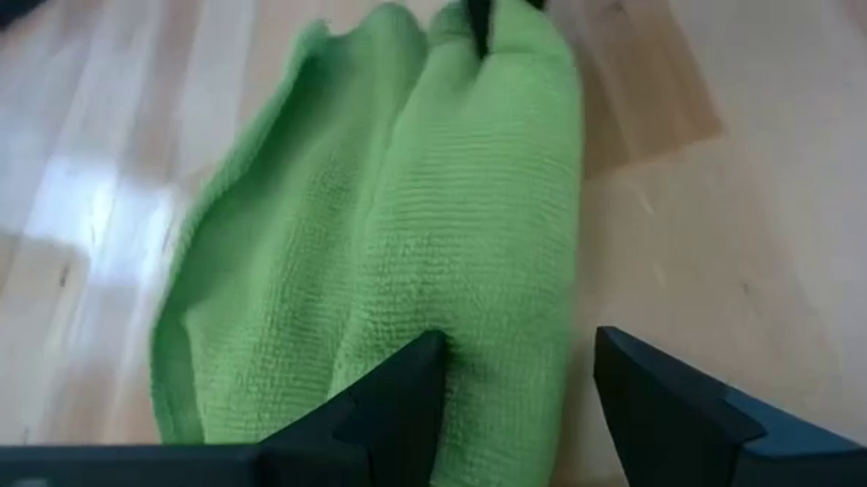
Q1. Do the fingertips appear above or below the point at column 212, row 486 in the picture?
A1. Above

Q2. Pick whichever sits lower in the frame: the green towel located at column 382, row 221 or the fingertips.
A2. The fingertips

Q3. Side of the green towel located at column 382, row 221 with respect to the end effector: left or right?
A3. Left

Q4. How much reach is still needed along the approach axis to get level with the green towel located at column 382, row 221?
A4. 0.015 m

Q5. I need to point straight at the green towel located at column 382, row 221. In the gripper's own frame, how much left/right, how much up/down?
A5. 0.032 m left, then 0.027 m up

